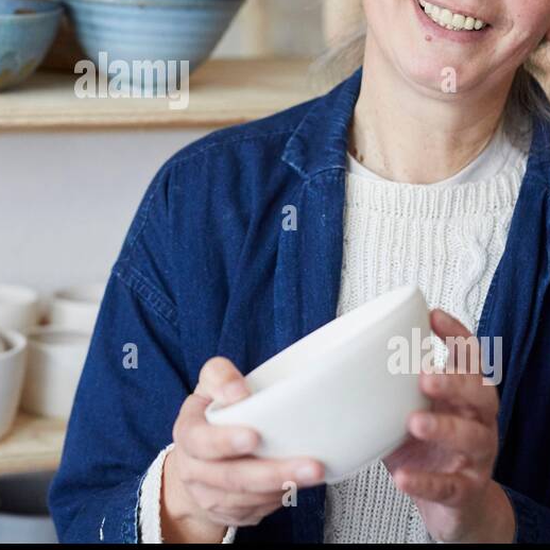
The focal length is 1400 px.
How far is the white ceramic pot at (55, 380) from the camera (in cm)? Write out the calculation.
Edges: (62, 328), (40, 418)
Real size ≈ 7.1 cm
Apparent size = √((62 - 40)² + (418 - 328)²) = 93 px
Distance = focal length × real size / apparent size = 1400 × 7.1 / 93 = 106.9 cm
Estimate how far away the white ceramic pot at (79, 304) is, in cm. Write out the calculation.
Edges: (48, 307), (100, 307)
Real size ≈ 4.2 cm
Apparent size = 100 - 48 = 52 px
Distance = focal length × real size / apparent size = 1400 × 4.2 / 52 = 113.1 cm
